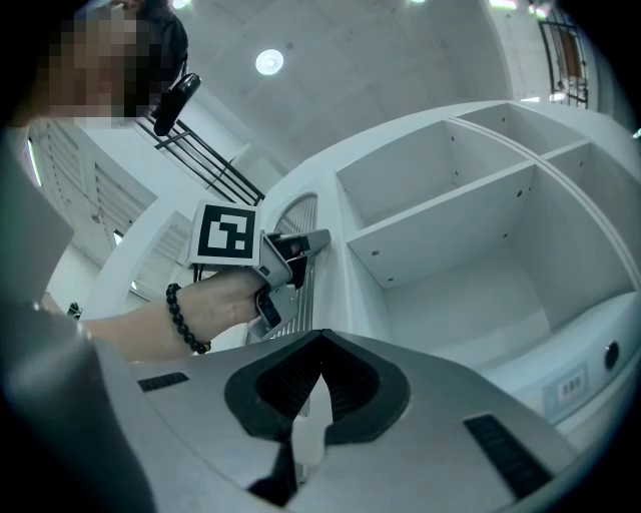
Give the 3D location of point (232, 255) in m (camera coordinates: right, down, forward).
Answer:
(-0.081, -0.002, 0.130)

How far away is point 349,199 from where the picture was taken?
0.465 meters

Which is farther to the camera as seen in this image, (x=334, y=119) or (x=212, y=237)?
(x=334, y=119)

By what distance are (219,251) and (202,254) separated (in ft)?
0.052

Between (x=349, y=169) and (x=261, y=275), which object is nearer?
(x=261, y=275)

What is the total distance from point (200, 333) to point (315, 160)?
1.979m

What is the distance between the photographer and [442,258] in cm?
28.9

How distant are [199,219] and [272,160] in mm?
3721

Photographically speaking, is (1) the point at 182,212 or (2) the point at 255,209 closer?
(2) the point at 255,209

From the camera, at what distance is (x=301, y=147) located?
3.859 m

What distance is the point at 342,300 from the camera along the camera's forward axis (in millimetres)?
203

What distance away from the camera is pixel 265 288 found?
163mm

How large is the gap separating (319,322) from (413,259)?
237 mm

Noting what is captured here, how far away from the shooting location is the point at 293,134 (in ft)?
11.571

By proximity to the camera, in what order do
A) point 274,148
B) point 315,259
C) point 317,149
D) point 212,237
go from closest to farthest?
point 212,237
point 315,259
point 274,148
point 317,149

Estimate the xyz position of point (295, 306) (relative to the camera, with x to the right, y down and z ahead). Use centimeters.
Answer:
(-3.1, 6.2, 18.9)

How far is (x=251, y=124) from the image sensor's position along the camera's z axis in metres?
2.584

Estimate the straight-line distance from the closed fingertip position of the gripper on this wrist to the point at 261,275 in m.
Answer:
0.072

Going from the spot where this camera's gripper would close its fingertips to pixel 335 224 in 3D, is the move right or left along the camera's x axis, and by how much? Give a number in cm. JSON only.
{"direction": "right", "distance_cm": 3.7}

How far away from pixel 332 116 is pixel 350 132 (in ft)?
2.191

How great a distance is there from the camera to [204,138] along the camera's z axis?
1.876m

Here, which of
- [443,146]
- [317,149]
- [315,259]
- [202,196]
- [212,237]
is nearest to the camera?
[212,237]

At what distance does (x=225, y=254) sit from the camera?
0.127m

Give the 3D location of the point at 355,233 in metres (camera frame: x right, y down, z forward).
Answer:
(0.062, -0.042, 0.263)

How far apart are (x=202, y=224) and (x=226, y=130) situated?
3948 mm

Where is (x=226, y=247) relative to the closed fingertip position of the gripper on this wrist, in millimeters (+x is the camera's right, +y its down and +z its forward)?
(-80, -62, 22)

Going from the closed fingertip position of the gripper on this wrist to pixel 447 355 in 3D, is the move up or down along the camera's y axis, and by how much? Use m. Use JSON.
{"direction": "down", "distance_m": 0.164}
